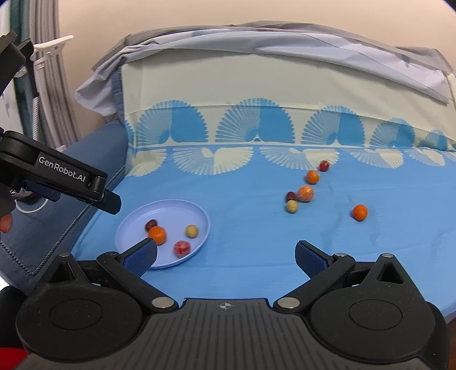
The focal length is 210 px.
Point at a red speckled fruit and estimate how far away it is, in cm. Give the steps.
Location: (181, 248)
Opposite edges: (173, 252), (190, 244)
Size in the image = √((190 − 173)² + (252 − 244)²) = 19 px
True size ≈ 3.3 cm
Distance = focal length × true size / size in the image = 210 × 3.3 / 19 = 36.5 cm
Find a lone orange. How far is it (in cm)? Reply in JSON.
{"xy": [359, 212], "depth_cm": 39.3}
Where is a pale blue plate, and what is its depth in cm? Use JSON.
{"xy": [125, 225], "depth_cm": 43.0}
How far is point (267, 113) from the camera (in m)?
0.69
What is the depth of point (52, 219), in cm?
33.7
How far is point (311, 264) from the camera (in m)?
0.11
